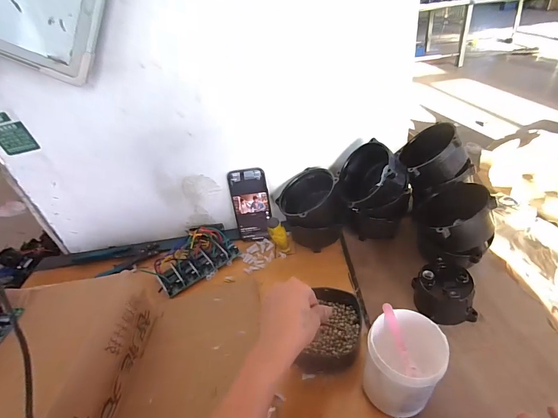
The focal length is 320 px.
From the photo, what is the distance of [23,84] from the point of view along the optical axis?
1.971ft

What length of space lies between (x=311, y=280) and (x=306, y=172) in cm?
23.1

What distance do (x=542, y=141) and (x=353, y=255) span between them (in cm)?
129.9

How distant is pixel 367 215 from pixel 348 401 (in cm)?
32.0

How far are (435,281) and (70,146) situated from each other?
0.726 metres

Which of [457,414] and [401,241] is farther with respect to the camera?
[401,241]

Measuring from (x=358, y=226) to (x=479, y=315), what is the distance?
0.852ft

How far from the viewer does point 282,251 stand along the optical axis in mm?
687

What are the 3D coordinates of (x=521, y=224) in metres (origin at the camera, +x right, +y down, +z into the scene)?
(1.027, 0.067, 1.244)

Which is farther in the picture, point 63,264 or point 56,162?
point 63,264

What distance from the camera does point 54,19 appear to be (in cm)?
48.8

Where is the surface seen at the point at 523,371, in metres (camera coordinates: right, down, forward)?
(0.345, 0.229, 0.413)

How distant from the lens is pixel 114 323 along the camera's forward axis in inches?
18.92

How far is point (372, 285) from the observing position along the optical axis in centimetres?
59.7

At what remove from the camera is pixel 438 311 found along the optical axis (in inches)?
19.97

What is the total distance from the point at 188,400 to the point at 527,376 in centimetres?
47.9

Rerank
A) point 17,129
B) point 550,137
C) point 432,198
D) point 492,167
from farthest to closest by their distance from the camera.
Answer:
point 492,167, point 550,137, point 17,129, point 432,198

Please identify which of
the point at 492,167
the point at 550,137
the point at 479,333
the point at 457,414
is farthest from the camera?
the point at 492,167

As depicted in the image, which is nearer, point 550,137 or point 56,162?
point 56,162

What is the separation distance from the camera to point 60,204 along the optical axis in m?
0.744

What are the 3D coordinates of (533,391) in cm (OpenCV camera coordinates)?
(34.2, 24.5, 39.1)

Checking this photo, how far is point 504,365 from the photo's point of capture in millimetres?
428

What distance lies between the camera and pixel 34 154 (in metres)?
0.674
